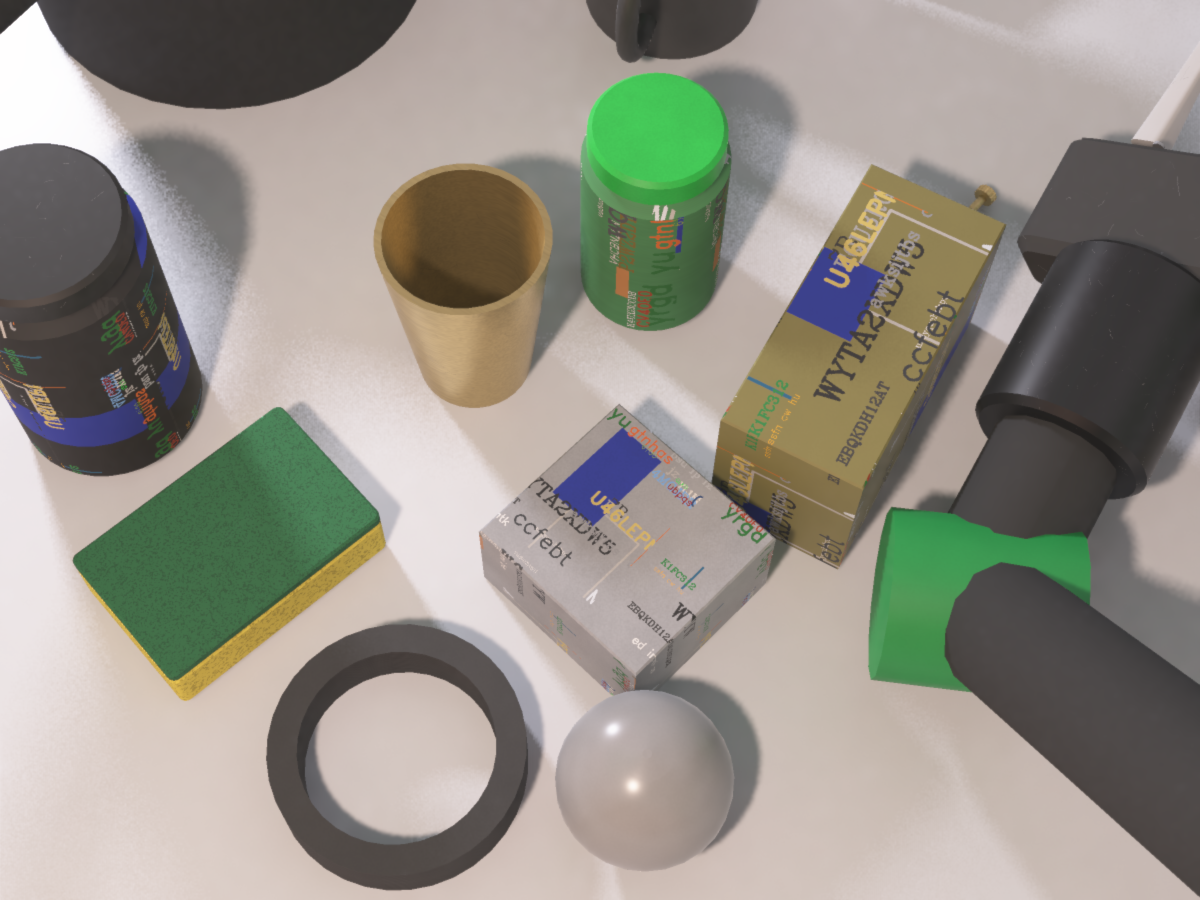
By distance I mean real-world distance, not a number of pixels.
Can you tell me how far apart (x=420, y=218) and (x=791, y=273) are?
6.97 inches

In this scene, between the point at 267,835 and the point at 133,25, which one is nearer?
the point at 267,835

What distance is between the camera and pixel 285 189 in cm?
86.0

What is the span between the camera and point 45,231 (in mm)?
683

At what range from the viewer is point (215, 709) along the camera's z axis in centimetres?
75.2

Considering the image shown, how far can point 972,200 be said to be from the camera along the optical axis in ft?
2.825

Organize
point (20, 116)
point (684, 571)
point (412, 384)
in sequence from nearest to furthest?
point (684, 571) < point (412, 384) < point (20, 116)

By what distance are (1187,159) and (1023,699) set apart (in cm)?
25.3

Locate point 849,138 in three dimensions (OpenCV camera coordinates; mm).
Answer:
(115, -144, 876)

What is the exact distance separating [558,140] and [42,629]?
317 millimetres

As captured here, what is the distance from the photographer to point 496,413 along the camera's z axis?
0.811 meters

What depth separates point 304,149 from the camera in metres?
0.870

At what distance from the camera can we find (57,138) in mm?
872

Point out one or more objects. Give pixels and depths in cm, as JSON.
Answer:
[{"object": "cup", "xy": [466, 263], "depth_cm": 80.0}, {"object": "box", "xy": [853, 363], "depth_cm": 73.3}]

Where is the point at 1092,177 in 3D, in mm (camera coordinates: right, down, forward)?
(202, -112, 775)

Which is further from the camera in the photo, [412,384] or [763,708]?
[412,384]

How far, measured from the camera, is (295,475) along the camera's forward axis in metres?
0.763

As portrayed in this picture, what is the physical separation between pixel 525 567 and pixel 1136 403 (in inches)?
9.38
